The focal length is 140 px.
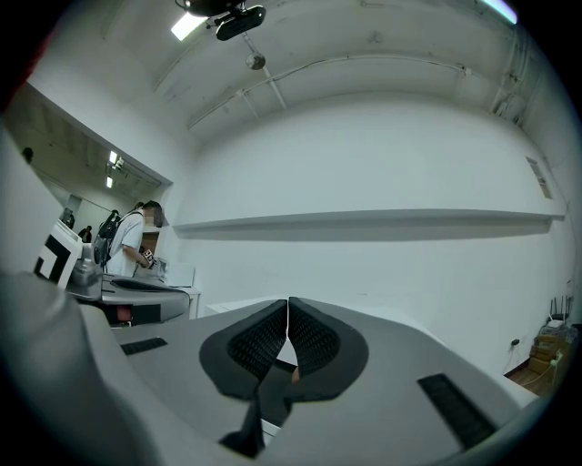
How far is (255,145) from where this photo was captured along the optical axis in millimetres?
1352

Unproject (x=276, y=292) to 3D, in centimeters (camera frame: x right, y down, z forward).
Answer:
(-9.6, 45.1, 92.9)

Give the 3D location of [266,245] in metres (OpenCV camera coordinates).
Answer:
(-0.186, 0.124, 1.072)

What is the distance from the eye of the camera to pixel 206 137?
6.252ft

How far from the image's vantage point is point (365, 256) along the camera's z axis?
31.14 inches

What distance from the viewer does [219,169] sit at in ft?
4.858

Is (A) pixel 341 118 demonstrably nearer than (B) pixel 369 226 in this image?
No

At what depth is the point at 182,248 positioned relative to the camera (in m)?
1.545

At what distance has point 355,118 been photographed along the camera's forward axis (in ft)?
3.232

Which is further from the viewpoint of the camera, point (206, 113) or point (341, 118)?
point (206, 113)

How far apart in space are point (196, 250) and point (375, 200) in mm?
1772

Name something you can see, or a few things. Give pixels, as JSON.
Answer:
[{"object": "person", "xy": [137, 241]}]

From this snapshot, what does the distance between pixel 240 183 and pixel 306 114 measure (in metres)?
1.052

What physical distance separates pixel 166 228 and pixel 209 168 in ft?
3.344

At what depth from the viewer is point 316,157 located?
99.4cm

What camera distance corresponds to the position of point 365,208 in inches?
29.12

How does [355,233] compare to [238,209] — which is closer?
[355,233]

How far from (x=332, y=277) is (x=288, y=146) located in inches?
45.05
